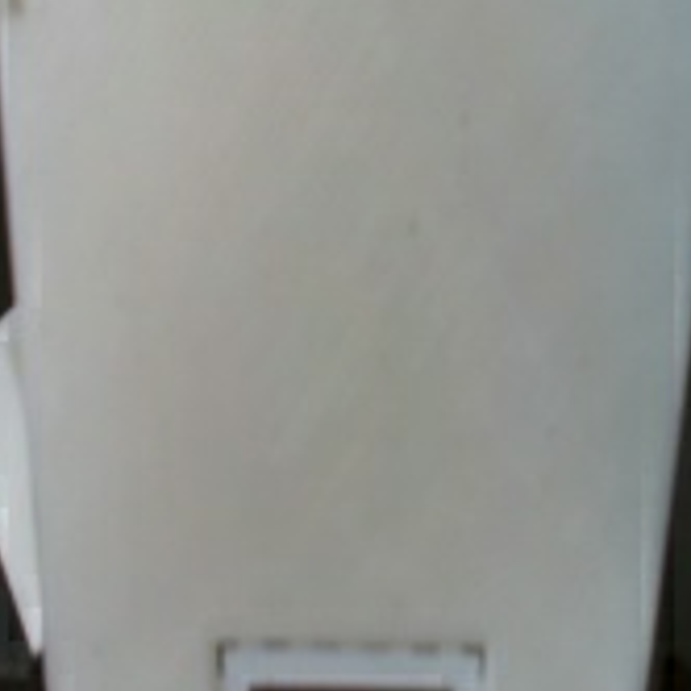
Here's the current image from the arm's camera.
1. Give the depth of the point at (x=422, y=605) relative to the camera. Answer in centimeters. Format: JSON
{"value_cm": 6.3}
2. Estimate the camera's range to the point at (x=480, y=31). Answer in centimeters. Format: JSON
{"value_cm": 5.5}
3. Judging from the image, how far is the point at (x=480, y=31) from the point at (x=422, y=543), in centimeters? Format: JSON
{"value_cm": 2.6}
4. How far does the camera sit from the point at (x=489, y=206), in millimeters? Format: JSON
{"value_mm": 53}
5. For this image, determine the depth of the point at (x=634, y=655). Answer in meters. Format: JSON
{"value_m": 0.060}
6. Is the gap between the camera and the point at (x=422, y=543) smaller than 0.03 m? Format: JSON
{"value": false}
